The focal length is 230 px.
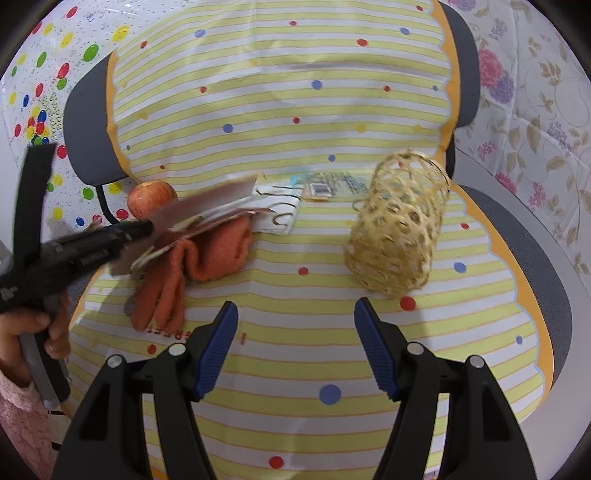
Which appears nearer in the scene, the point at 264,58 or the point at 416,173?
the point at 416,173

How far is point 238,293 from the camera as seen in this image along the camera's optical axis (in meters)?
0.192

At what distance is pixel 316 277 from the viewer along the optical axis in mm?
202

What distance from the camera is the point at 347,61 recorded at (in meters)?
0.223

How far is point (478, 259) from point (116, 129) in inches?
22.08

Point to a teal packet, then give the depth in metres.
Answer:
(332,185), 0.313 metres

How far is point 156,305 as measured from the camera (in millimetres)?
183

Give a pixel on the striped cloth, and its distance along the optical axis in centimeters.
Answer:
[296,111], 27.3 centimeters

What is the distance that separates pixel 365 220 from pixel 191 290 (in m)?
0.169

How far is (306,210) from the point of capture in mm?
280

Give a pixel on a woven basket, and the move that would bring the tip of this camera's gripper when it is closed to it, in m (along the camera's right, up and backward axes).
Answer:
(399,229), offset (0.072, 0.050, -0.017)

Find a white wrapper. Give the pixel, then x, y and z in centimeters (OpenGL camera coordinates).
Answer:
[277, 211], at (-2.1, 4.6, -27.3)

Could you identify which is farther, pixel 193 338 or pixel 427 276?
pixel 427 276

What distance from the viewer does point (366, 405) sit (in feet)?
0.398

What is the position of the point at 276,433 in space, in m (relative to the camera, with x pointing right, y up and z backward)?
(-0.012, -0.120, -0.112)

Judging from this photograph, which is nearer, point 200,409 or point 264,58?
point 200,409

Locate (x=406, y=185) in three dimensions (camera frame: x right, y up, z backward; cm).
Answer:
(9.4, 5.4, -17.1)

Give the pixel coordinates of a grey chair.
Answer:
(536,259)

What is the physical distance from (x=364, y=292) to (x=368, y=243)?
0.180 ft

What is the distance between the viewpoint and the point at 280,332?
0.167 meters

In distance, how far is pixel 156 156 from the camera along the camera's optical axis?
0.996 feet

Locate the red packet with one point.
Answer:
(207,207)

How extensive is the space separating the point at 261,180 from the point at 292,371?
0.290 metres
